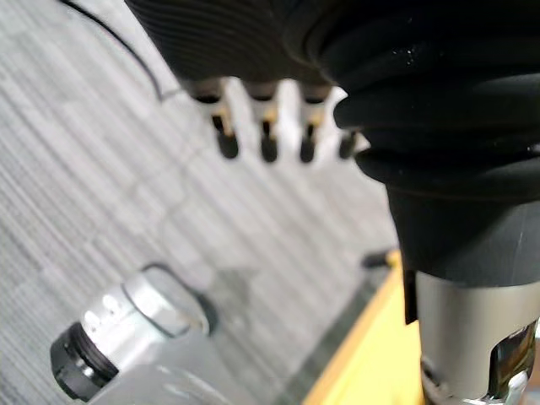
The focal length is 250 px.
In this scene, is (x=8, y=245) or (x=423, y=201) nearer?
(x=423, y=201)

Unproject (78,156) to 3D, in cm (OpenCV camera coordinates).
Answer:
(-40.2, -10.8, 50.8)

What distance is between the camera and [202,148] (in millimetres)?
622

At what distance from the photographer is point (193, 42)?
0.249 ft

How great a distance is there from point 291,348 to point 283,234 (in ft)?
0.85

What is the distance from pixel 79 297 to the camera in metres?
0.46

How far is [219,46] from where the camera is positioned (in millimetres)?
78

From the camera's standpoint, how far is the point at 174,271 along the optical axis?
0.53m

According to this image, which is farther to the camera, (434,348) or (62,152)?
(62,152)

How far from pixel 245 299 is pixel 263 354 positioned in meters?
0.12

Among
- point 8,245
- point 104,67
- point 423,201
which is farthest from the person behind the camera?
point 104,67

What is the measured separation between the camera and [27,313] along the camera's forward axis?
0.42m

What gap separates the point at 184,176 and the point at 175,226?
0.391 ft

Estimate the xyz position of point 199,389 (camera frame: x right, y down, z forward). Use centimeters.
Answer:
(-6.9, 15.6, 22.2)

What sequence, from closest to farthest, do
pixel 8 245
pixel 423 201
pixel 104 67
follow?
1. pixel 423 201
2. pixel 8 245
3. pixel 104 67

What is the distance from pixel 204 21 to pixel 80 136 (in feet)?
1.96

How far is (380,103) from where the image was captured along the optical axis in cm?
5.5

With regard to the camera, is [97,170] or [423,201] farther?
[97,170]

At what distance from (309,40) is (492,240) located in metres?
0.06

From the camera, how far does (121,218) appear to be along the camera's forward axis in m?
0.52

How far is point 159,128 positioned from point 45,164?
22.7cm

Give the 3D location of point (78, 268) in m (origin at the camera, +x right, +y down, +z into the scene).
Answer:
(-0.369, 0.107, 0.468)

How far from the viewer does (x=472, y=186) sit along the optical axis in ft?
0.17
